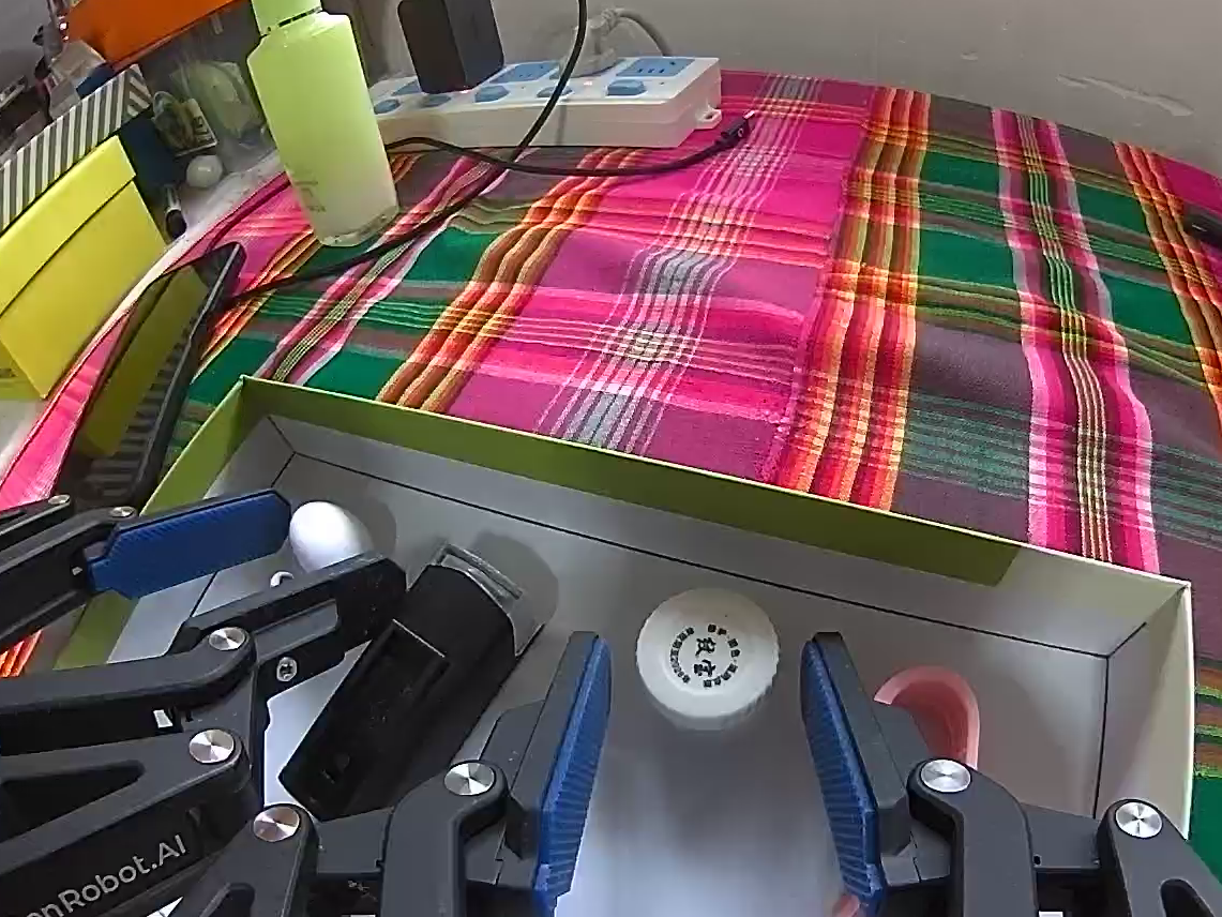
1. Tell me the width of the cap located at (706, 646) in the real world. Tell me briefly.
Close to 2.6 centimetres.
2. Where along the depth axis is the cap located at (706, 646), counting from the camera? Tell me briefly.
I'd estimate 12.1 centimetres.
